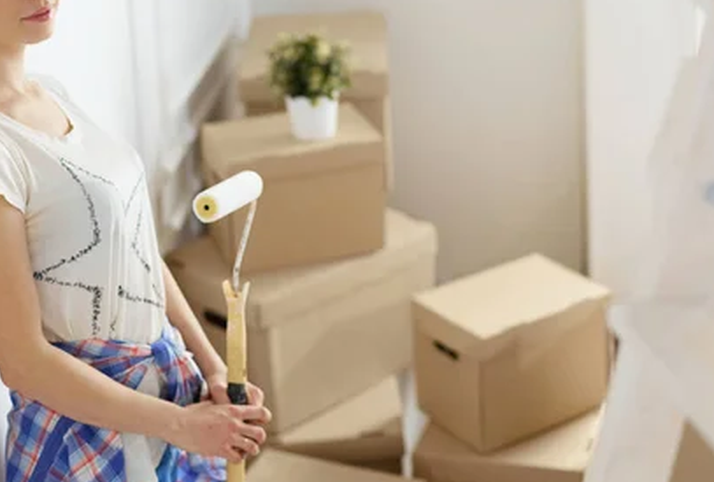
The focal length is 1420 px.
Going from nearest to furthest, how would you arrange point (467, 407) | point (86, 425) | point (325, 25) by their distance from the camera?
point (86, 425), point (467, 407), point (325, 25)

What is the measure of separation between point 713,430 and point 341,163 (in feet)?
5.47

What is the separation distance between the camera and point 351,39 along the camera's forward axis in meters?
3.17

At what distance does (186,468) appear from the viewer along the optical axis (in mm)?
2012

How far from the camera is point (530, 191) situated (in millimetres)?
3587

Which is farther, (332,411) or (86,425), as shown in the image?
(332,411)

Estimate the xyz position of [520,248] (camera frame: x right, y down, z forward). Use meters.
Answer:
(0.42, 0.02, 3.63)

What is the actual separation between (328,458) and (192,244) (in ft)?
1.78

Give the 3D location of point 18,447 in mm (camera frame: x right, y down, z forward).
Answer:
(-423, 259, 1797)

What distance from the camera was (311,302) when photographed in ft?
8.91

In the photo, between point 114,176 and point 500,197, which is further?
point 500,197

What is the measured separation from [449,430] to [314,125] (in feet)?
2.08

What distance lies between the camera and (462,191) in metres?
3.60

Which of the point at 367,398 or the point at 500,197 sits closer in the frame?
the point at 367,398

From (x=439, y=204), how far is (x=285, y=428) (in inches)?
42.0

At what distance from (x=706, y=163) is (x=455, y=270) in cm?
250

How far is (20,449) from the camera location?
1795mm

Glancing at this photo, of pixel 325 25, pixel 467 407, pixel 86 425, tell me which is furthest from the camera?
pixel 325 25

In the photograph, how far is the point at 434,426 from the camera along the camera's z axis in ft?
8.88

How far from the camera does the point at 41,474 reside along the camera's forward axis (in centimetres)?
178

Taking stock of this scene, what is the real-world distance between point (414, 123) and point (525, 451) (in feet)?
3.94

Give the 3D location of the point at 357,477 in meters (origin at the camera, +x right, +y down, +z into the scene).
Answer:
(0.00, 0.42, 2.51)

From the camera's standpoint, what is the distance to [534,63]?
3487mm
